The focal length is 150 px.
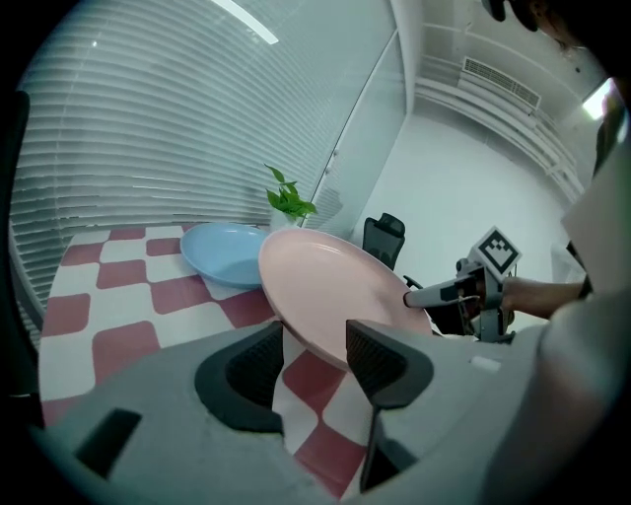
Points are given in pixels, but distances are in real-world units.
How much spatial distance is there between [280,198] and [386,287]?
1.356 feet

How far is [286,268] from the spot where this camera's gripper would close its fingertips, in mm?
85

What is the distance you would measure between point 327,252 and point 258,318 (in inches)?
6.15

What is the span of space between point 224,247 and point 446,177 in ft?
7.247

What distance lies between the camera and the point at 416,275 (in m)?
1.601

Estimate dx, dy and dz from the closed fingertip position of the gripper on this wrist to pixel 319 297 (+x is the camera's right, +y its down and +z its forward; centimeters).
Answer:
(-0.2, 0.8, 7.6)

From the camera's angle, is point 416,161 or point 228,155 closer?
point 228,155

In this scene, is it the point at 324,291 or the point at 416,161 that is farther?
the point at 416,161

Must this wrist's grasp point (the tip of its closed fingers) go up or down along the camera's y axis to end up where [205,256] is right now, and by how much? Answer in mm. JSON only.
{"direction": "up", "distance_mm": 39}

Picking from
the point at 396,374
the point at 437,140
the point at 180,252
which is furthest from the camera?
the point at 437,140

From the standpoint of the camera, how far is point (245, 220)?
54.0cm

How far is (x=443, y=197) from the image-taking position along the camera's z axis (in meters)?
1.376

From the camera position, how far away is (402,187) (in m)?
1.541

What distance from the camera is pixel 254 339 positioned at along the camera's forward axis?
0.256 ft

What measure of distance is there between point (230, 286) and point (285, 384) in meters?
0.156

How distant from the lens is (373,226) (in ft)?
4.727

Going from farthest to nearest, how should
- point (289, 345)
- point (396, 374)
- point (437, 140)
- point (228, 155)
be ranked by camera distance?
point (437, 140), point (228, 155), point (289, 345), point (396, 374)

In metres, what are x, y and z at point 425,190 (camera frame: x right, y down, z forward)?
(1.292, -0.691, 1.447)

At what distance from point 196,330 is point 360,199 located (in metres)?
1.574

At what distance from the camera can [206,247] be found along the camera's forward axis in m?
0.280

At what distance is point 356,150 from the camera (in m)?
0.886

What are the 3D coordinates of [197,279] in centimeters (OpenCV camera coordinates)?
(-19.8, 5.1, 21.0)

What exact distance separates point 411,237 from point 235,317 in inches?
74.39

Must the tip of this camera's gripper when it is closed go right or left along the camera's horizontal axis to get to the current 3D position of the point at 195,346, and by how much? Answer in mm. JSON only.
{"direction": "left", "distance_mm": 72}

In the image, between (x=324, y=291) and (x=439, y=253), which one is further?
(x=439, y=253)

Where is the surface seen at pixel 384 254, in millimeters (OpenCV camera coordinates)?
(718, 56, 1473)

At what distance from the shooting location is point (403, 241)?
1501mm
